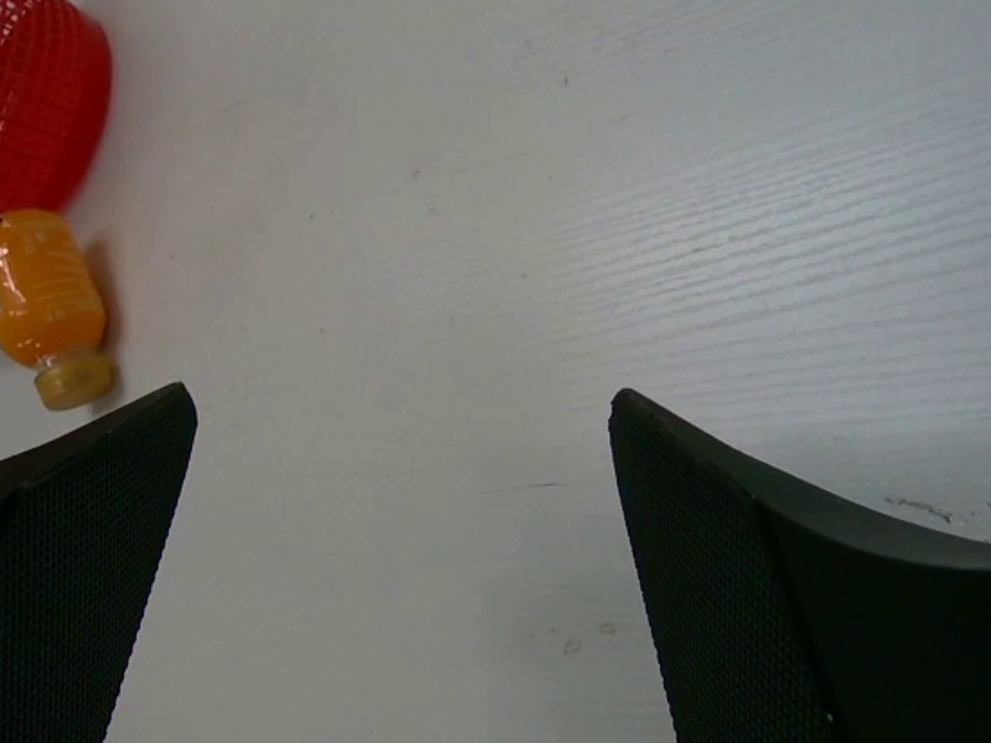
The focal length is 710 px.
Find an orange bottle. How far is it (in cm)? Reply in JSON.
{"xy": [27, 270], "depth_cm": 40.5}
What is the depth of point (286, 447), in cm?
33.7
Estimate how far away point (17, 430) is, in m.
0.497
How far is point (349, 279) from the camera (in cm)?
33.0
